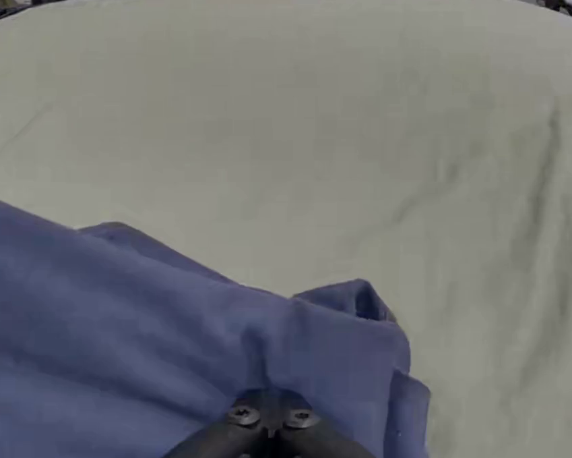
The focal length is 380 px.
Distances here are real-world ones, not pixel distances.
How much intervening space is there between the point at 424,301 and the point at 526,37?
57.4 centimetres

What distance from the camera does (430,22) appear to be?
1.589ft

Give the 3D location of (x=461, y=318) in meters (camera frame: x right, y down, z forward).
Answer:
(0.071, 0.036, 0.142)

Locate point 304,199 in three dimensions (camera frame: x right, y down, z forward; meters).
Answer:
(0.009, -0.015, 0.194)

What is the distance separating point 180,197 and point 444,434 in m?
0.164

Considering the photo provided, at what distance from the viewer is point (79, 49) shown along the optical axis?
42.9 cm

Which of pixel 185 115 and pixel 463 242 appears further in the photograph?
pixel 185 115

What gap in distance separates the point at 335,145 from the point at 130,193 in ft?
0.409

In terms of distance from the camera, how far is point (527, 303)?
144mm

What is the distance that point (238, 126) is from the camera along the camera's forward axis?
9.82 inches

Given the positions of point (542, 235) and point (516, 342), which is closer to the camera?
point (516, 342)

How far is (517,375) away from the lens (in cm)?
12.2

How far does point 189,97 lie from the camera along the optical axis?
0.938 feet

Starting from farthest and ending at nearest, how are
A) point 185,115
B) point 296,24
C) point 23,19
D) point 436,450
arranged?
point 23,19 > point 296,24 > point 185,115 > point 436,450

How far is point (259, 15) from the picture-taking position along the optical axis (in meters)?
0.501

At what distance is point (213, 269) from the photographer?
6.41 inches

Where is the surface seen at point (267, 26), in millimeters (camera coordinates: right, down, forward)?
(-22, -255, 441)

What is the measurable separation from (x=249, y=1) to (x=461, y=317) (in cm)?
65.1

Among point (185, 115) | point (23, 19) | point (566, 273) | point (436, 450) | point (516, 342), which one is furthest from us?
point (23, 19)

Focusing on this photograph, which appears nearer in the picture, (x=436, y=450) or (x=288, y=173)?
(x=436, y=450)

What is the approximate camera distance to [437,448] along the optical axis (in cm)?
10.8

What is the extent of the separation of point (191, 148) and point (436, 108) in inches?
7.19

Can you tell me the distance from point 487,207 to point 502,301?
6.2 cm
